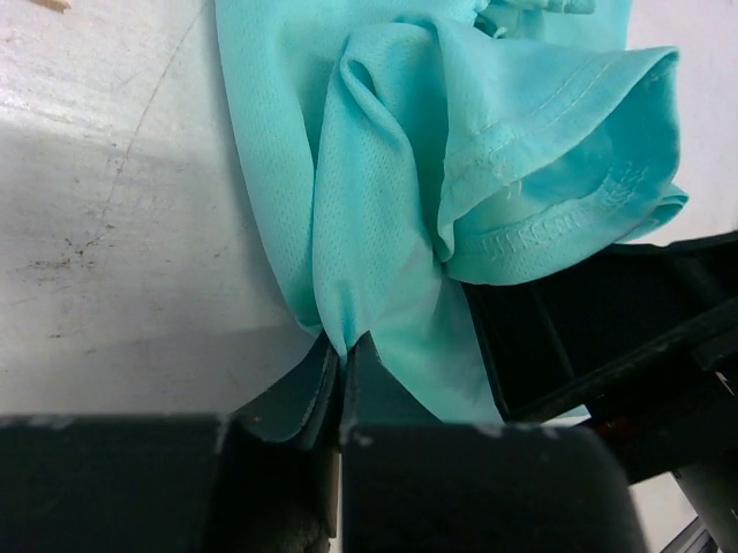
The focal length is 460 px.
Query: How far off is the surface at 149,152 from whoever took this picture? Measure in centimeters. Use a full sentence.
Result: The surface at 149,152 is at a depth of 11.8 centimeters.
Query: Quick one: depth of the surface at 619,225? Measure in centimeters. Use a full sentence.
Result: Measured from the camera, the surface at 619,225 is 14.1 centimeters away.
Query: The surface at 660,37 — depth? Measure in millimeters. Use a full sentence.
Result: The distance between the lens and the surface at 660,37 is 297 millimeters.
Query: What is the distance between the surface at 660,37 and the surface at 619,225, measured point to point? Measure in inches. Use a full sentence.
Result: The vector from the surface at 660,37 to the surface at 619,225 has a length of 9.5 inches.
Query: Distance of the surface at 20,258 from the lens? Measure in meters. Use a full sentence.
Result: Seen from the camera, the surface at 20,258 lies at a depth of 0.104 meters.
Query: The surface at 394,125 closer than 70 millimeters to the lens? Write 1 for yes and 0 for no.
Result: 0
